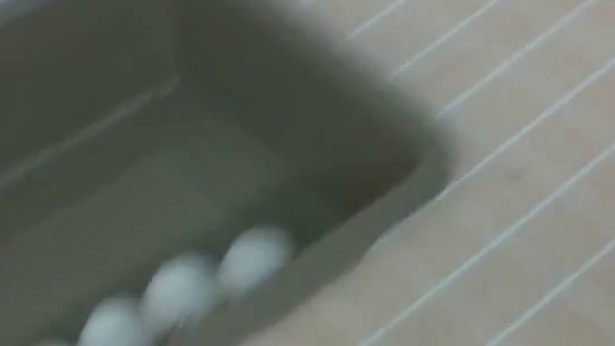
how much further back is pixel (578, 84) compared to pixel (360, 183) -> 4.5 inches.
What's the range from the camera to pixel (151, 37)? -> 22.4 inches.
Give me the depth of pixel (293, 220). -> 21.6 inches.
